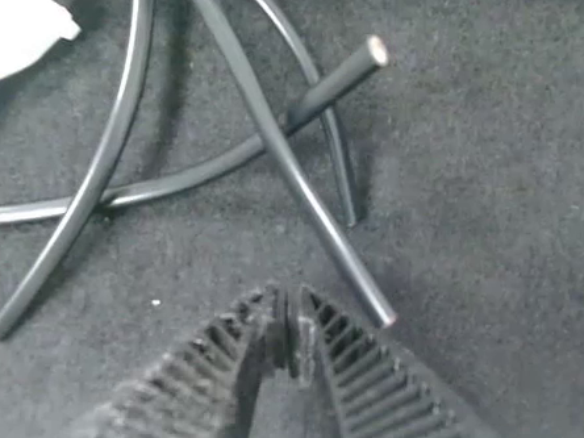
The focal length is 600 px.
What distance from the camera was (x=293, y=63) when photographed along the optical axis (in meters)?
0.14

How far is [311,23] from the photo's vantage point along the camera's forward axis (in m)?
0.14

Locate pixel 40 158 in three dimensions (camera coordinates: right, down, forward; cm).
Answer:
(-5.8, -1.4, 14.3)

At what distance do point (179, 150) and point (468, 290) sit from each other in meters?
0.07

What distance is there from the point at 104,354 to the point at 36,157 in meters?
0.05

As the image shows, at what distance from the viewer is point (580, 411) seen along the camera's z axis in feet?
0.41

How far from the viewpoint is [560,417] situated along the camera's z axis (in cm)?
12.4

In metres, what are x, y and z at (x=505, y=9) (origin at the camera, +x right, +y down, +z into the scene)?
(0.048, -0.047, 0.132)

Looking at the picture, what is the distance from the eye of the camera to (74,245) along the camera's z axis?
0.460 ft

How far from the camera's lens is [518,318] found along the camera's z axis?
0.415ft

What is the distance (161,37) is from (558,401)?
12.0 centimetres

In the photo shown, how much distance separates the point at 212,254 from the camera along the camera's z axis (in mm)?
137

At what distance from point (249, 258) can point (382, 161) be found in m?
0.04

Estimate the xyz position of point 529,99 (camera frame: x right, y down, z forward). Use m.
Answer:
(0.052, -0.026, 0.130)

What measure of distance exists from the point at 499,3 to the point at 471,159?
0.119ft

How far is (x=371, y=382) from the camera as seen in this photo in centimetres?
9.9

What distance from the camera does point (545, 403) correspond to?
125 mm
